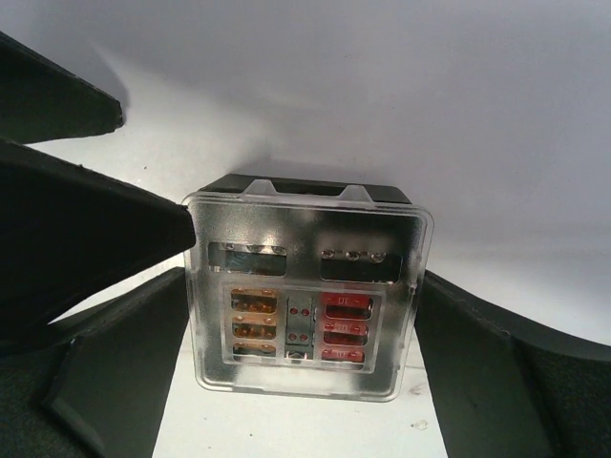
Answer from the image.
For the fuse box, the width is 8.2 centimeters.
